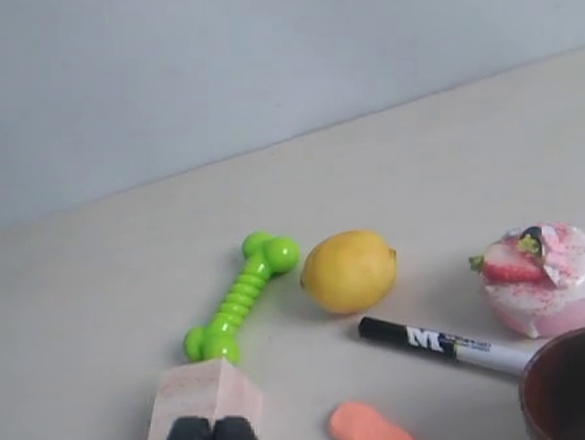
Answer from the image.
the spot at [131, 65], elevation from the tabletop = 5.7 inches
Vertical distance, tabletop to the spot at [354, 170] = 0.0 inches
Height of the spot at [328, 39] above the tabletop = 3.5 inches
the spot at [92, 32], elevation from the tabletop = 7.5 inches
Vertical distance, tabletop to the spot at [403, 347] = 0.0 inches
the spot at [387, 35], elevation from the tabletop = 2.8 inches
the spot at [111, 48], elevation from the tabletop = 6.6 inches
